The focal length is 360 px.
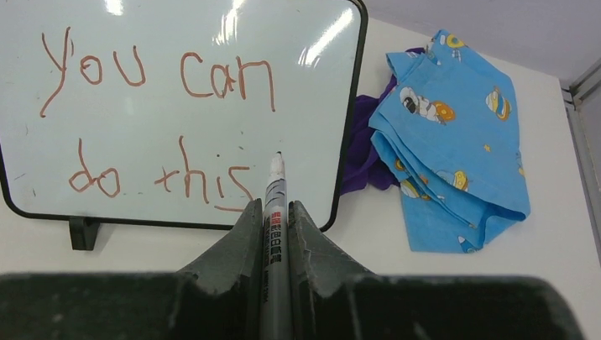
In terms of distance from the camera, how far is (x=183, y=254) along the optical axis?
0.343 meters

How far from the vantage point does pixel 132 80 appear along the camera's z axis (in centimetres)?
27.9

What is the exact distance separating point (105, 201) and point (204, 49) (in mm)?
162

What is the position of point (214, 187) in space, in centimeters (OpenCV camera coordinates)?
(-7.7, 1.6, 32.0)

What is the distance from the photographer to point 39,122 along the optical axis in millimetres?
284

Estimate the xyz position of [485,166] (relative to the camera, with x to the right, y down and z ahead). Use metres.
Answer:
(0.218, -0.004, 0.441)

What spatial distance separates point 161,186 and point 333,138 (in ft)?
0.514

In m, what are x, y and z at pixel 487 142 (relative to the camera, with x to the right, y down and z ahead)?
(0.233, -0.035, 0.466)

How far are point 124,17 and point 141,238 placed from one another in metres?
0.200

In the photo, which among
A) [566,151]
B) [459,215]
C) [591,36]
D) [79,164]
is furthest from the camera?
[591,36]

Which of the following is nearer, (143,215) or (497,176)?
(143,215)

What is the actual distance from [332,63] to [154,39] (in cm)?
13.9

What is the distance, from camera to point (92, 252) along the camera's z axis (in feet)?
1.075

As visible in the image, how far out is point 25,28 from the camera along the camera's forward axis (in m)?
0.257

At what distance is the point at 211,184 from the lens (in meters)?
0.318

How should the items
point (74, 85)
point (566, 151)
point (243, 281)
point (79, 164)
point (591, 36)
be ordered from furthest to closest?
point (591, 36) → point (566, 151) → point (79, 164) → point (74, 85) → point (243, 281)

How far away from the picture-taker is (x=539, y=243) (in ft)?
1.420

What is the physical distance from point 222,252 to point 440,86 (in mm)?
478

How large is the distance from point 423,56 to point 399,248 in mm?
271

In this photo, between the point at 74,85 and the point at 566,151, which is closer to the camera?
the point at 74,85

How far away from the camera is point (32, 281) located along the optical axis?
0.033 m

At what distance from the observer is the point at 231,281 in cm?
7.1
